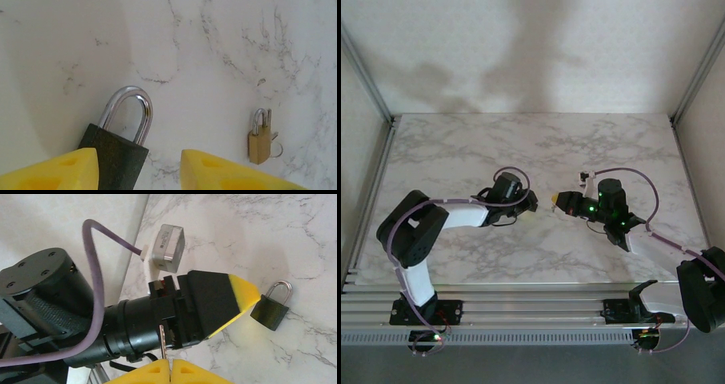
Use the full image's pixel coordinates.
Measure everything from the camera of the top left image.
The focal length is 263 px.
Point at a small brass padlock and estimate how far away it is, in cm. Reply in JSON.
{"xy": [260, 146], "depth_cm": 20.7}
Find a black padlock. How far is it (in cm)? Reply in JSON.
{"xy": [116, 165], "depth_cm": 10.6}
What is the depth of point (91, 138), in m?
0.101
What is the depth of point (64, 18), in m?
0.098
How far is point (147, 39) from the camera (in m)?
0.126
